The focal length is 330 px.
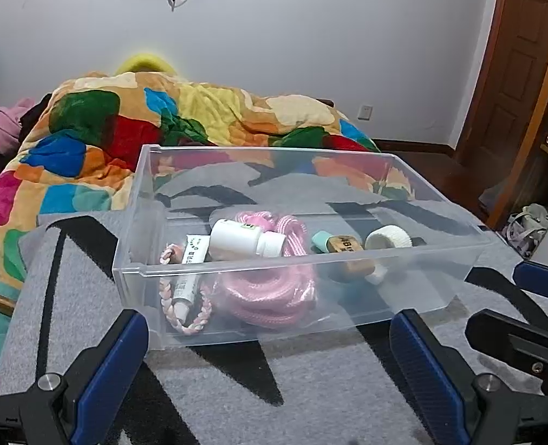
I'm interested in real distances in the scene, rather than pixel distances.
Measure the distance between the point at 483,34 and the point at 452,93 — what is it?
54.8 centimetres

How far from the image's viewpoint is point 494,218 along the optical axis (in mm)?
1334

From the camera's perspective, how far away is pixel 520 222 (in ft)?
4.27

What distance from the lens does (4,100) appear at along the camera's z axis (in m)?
1.24

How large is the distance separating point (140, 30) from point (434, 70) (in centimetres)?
187.0

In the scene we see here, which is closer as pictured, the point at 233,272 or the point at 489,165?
the point at 233,272

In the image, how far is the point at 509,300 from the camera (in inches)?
10.30

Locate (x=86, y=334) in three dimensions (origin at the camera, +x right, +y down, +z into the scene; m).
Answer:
(-0.126, 0.076, 0.190)

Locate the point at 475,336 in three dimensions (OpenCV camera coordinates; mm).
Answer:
(86, 49, 117)

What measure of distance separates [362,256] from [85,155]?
1.947 feet

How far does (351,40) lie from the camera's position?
1.69m

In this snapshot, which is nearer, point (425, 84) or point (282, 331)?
point (282, 331)

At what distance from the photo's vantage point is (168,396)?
168 millimetres

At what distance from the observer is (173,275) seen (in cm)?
15.6

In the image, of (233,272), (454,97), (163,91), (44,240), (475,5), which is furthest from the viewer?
(454,97)

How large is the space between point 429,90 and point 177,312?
2.40 meters

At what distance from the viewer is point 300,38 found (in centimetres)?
160.9

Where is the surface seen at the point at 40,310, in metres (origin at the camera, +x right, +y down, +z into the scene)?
(-0.172, 0.065, 0.195)

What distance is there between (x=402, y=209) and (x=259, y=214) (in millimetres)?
156

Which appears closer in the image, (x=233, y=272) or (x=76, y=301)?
(x=233, y=272)

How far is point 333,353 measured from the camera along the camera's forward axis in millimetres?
210

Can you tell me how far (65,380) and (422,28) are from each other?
7.651 feet

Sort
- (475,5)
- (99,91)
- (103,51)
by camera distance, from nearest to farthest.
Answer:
(99,91) → (103,51) → (475,5)
